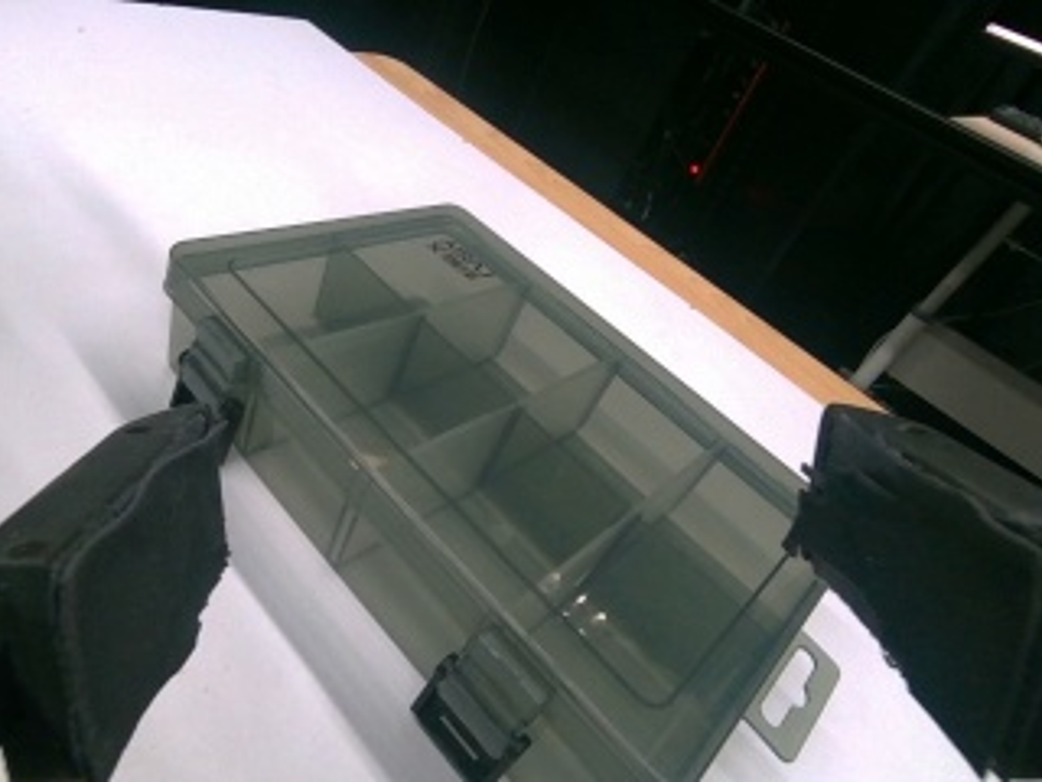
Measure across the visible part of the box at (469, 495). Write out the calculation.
Actual size ≈ 19.5 cm
Opposite edges: (174, 259), (740, 713)
Size in the image = √((740 - 174)² + (713 - 259)²) = 726 px
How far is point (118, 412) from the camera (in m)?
0.222
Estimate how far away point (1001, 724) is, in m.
0.066
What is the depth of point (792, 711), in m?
0.180
